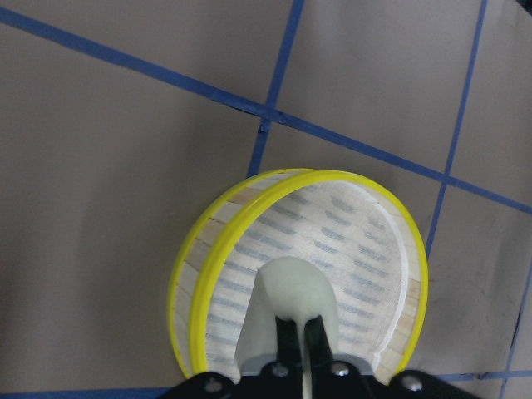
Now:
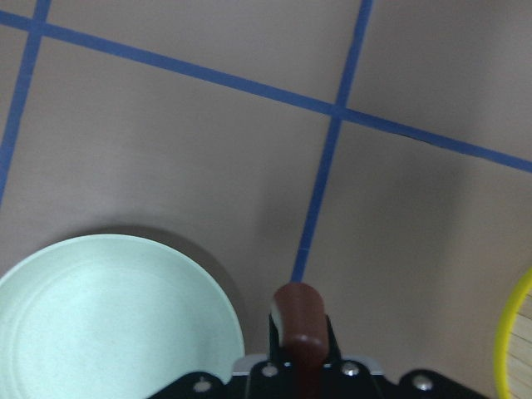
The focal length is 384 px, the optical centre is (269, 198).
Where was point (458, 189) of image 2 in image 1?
[101, 107]
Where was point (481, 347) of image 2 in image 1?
[147, 305]
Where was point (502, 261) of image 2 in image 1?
[169, 200]
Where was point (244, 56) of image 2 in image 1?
out of view
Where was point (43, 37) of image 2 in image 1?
out of view
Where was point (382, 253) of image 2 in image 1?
out of view
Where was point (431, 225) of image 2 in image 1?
[62, 154]
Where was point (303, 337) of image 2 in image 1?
moved
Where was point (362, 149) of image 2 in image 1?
out of view
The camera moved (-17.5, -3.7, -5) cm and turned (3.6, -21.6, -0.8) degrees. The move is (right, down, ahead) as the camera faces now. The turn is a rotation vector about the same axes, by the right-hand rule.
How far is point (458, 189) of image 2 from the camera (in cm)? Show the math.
Same point in image 1: (101, 107)
Lens distortion: small
Corrected for the turn = (101, 107) rotated by (-3.6, 21.6, 0.8) degrees = (257, 138)
Parallax in x = 257 - 458 = -201 px
Pixels from centre = 257 - 269 = -12 px
Depth = (focal length × move right - pixels from centre × move ahead) / parallax = (384 × (-17.5) - (-12) × (-5)) / (-201) = (-6720 - 60) / (-201) = -6780 / (-201) = 33.7 cm
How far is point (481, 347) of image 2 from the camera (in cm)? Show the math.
Same point in image 1: (147, 305)
Lens distortion: small
Corrected for the turn = (147, 305) rotated by (-3.6, 21.6, 0.8) degrees = (293, 325)
Parallax in x = 293 - 481 = -188 px
Pixels from centre = 293 - 269 = 24 px
Depth = (focal length × move right - pixels from centre × move ahead) / parallax = (384 × (-17.5) - 24 × (-5)) / (-188) = (-6720 - (-120)) / (-188) = -6600 / (-188) = 35.1 cm
